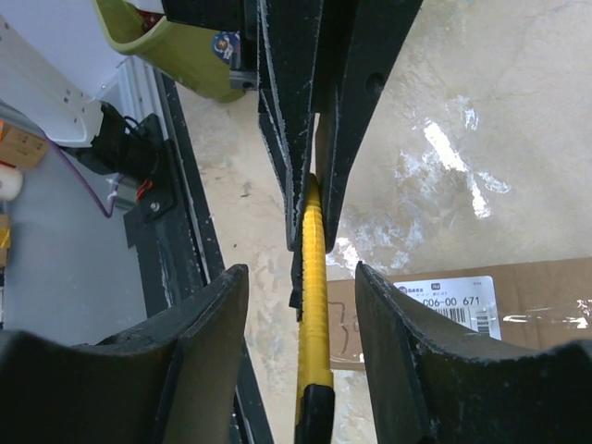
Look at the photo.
Is the white label near (465, 300) less than 0.088 metres away from the gripper tips or not?
nope
